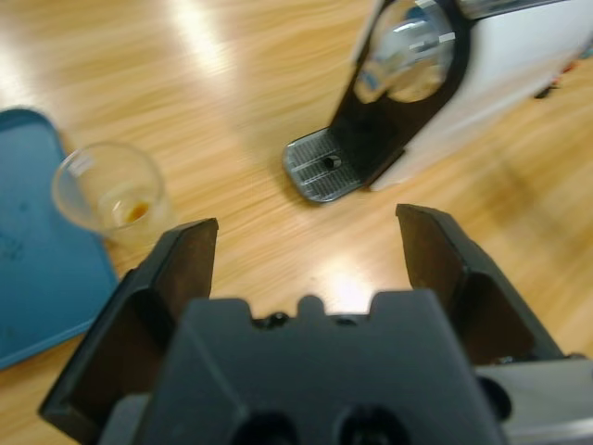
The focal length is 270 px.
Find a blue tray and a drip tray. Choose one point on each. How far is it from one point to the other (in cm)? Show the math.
Blue tray: at (58, 278), depth ≈ 25.0 cm
Drip tray: at (318, 167), depth ≈ 32.0 cm
Offset in the image plane ≈ 27.1 cm
Depth offset = 32.0 - 25.0 = 7.0 cm
Distance = sqrt(offset in the image plane^2 + depth offset^2) = sqrt(27.1^2 + 7.0^2) = 28.0 cm
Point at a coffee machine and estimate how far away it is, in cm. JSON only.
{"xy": [443, 65], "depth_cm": 18.4}
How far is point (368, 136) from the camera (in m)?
0.281
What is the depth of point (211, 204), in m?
0.303
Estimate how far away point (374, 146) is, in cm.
28.0
